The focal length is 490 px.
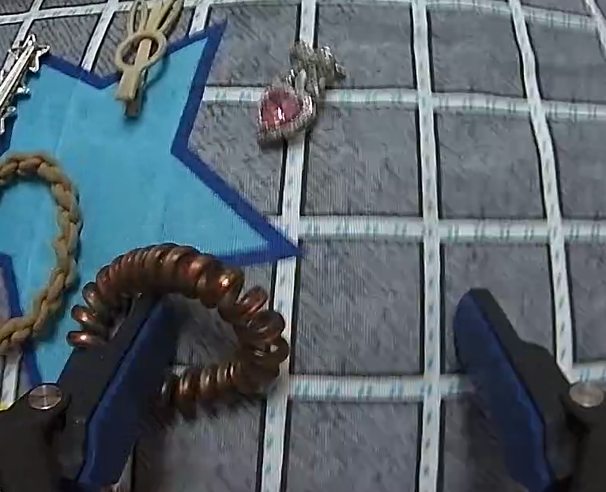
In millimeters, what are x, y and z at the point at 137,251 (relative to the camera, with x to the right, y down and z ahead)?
(-40, 2, 114)

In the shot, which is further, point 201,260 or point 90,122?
point 90,122

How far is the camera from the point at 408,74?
14.9cm

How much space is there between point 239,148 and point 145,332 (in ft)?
0.215

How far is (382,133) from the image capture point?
14.2 centimetres

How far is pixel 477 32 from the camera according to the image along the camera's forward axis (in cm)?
15.3

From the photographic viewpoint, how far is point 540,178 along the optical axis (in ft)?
0.446

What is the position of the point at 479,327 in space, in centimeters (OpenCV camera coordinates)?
(3.9, 1.9, 10.4)

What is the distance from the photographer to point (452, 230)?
0.132 m

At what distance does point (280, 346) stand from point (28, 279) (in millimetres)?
81

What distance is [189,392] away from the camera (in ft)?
0.387

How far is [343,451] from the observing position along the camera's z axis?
11.6cm

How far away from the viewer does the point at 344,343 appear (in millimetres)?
124

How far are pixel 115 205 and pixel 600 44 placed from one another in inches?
7.28

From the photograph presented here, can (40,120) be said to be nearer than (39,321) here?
No

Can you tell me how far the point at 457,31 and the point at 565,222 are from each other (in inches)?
3.01

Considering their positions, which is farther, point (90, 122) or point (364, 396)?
point (90, 122)
